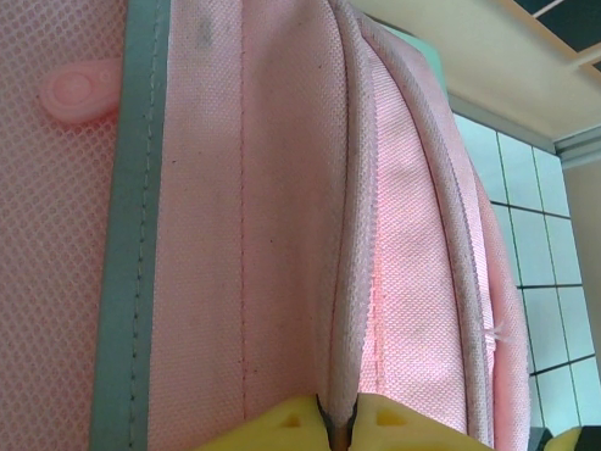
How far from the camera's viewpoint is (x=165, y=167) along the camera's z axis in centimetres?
10.1

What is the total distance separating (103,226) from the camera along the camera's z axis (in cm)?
9.6

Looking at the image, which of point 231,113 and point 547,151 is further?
point 547,151

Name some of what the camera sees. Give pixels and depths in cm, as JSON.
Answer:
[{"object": "backpack", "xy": [267, 195], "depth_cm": 10.8}]

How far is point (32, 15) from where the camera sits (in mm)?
101

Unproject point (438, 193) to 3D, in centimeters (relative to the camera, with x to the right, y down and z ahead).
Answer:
(3.6, -0.8, 12.6)

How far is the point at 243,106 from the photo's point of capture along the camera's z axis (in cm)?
11.2

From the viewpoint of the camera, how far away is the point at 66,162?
96 mm

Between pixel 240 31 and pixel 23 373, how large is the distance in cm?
8.5

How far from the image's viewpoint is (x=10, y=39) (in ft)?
0.322

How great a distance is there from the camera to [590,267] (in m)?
0.711

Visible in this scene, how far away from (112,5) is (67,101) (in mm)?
24

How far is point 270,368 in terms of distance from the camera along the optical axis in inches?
3.81

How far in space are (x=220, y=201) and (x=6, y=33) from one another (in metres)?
0.052

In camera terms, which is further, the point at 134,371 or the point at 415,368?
the point at 415,368

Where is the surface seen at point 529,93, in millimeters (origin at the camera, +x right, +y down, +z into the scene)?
(282, -163, 583)

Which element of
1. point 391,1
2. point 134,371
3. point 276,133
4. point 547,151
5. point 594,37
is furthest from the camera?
point 547,151
